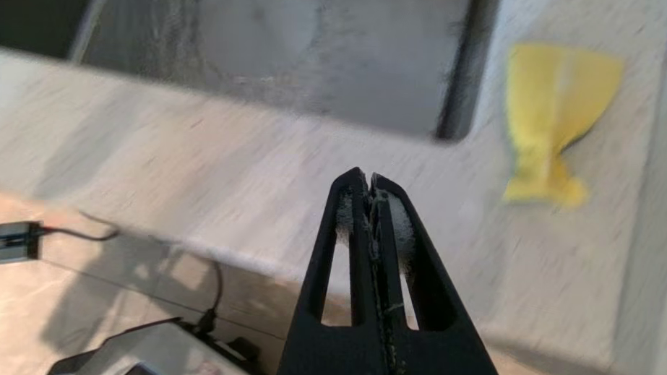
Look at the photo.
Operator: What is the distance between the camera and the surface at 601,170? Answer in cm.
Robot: Approx. 28.9 cm
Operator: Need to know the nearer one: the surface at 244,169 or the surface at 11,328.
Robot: The surface at 244,169
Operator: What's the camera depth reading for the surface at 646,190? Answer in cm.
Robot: Approx. 28.1 cm
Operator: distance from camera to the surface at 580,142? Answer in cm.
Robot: Approx. 29.7 cm
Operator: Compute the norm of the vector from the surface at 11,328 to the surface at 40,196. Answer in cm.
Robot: Approx. 120.4 cm
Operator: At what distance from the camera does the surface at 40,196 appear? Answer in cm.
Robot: Approx. 31.1 cm
